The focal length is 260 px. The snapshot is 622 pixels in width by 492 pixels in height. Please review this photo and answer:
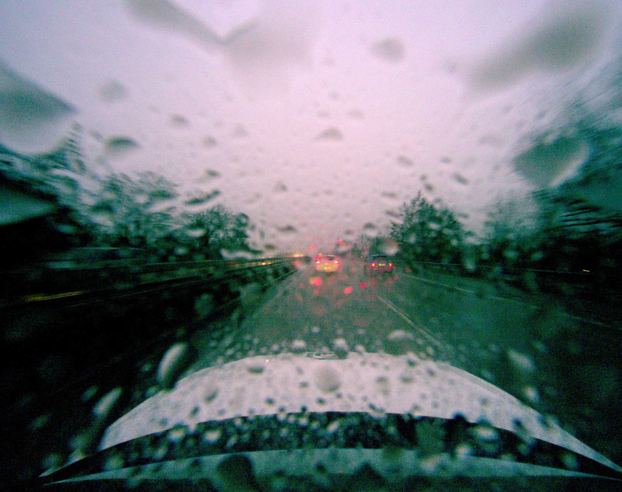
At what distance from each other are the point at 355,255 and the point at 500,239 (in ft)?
51.2

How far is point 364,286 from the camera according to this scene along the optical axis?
56.5ft

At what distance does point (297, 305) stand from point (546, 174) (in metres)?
15.1

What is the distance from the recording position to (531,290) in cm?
1009

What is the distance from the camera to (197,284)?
7.48m

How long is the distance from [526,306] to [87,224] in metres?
34.2

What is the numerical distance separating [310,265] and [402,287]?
635cm

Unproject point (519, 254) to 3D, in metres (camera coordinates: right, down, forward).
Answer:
(15.45, 0.65, 18.63)

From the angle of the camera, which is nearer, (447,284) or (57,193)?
(447,284)

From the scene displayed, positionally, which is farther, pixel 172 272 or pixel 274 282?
pixel 274 282

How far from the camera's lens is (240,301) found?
28.0 feet

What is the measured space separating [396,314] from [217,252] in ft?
175

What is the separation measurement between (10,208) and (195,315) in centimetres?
2147

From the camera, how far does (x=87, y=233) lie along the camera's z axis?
86.0 feet

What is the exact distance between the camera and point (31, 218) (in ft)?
71.0

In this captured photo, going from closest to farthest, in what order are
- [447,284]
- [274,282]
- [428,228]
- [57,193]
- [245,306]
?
[245,306] < [447,284] < [274,282] < [57,193] < [428,228]

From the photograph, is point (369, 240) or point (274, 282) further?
point (369, 240)

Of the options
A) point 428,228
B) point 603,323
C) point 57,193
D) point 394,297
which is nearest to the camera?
point 603,323

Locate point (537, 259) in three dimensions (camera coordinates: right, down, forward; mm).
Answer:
(14974, 909, 16526)

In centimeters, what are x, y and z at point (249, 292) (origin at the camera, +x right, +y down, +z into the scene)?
(-225, 171, 974)

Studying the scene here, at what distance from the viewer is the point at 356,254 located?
57.4ft

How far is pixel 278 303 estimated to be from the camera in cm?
805

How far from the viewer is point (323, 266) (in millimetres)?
18225
